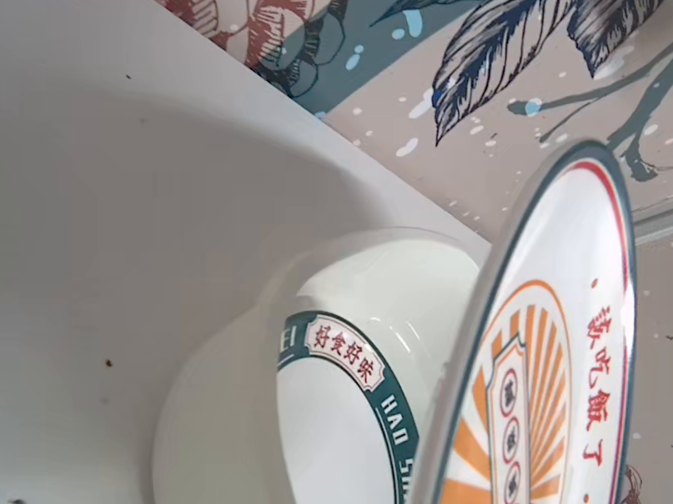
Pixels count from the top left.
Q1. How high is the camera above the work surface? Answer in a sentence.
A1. It's 21.0cm up.

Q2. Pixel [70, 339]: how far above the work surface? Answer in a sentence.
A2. Its height is 0.0cm.

